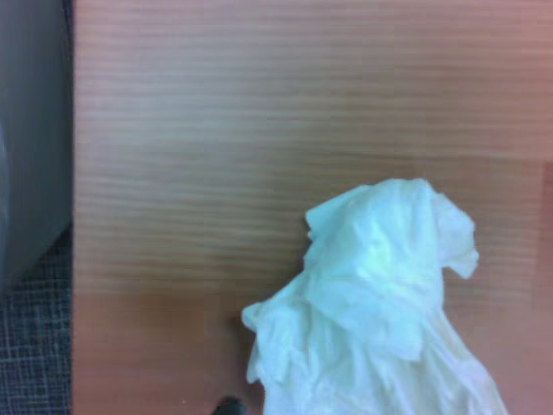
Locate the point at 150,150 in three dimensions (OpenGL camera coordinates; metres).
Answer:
(-0.039, 0.018, -0.184)

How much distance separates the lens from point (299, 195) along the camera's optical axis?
0.614ft

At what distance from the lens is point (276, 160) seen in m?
0.186

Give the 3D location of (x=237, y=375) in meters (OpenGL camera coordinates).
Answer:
(-0.013, -0.054, -0.193)

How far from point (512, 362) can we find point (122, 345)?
0.126m

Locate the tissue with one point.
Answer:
[376,309]

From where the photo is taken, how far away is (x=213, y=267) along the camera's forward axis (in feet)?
0.620

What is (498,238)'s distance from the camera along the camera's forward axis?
0.626 feet

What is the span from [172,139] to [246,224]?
3.5 cm

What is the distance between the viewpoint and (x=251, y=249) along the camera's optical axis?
189 millimetres

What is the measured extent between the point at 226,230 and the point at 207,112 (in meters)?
0.037

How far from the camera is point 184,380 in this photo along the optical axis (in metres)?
0.193

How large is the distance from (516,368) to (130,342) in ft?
0.411

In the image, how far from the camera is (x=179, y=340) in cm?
19.2

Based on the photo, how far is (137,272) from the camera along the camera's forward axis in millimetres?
188
